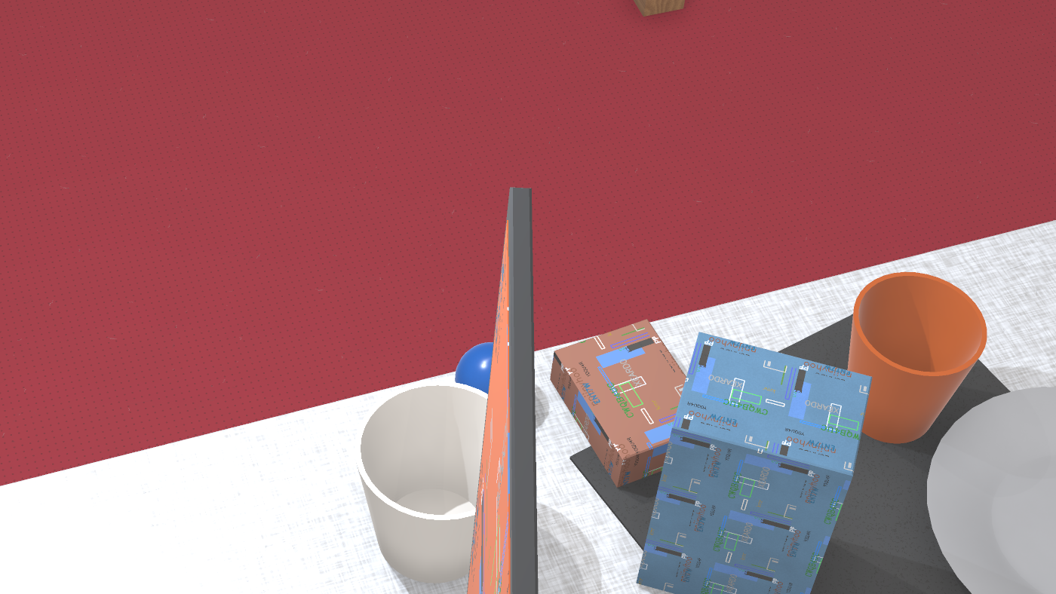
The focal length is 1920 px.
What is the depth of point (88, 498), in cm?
107.4
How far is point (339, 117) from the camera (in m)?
2.386
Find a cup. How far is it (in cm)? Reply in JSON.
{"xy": [914, 340], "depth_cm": 115.1}
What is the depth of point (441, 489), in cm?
109.2
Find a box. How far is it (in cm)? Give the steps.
Position in the image: (753, 472)
Edges: (665, 457), (842, 503)
Span in pixels = √((842 - 665)² + (503 - 457)²) = 183 px
Real span ≈ 9.1 cm
Depth = focal length · real span / span in pixels = 1920 · 9.1 / 183 = 95.5 cm
